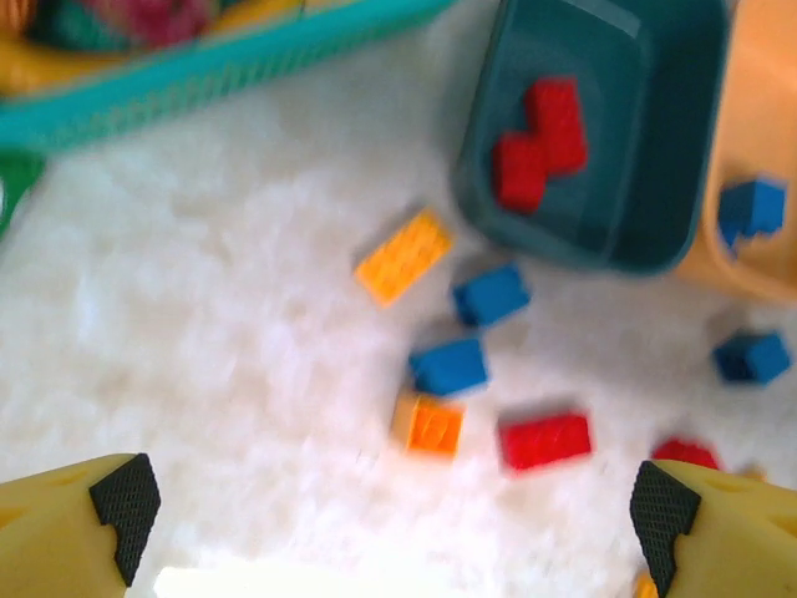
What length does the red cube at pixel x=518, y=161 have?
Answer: 5 cm
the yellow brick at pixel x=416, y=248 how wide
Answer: 3 cm
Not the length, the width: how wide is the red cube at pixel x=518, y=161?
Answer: 4 cm
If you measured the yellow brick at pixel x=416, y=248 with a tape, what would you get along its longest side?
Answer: 7 cm
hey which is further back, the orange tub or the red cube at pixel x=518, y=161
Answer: the orange tub
